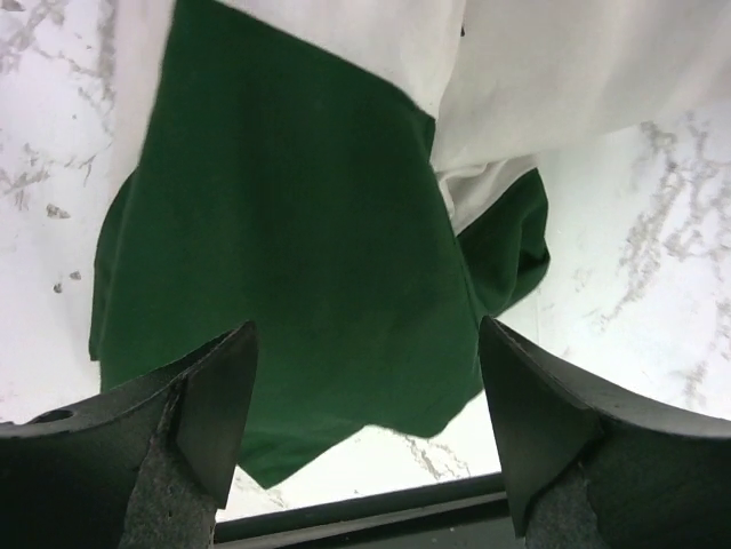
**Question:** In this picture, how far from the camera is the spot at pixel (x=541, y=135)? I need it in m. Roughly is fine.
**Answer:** around 0.18 meters

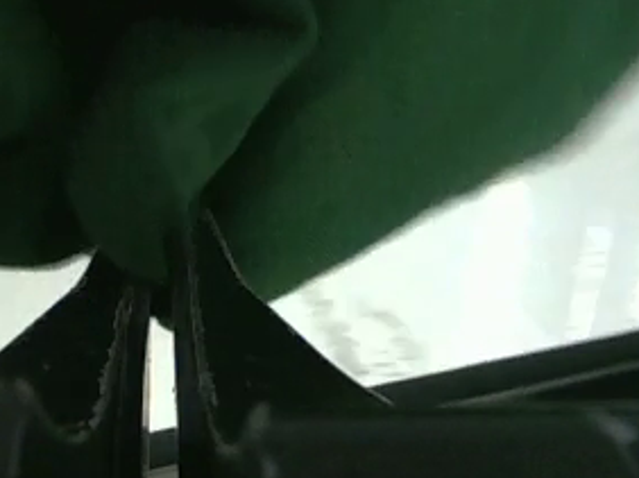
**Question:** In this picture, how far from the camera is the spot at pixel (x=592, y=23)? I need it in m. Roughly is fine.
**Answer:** around 0.22 meters

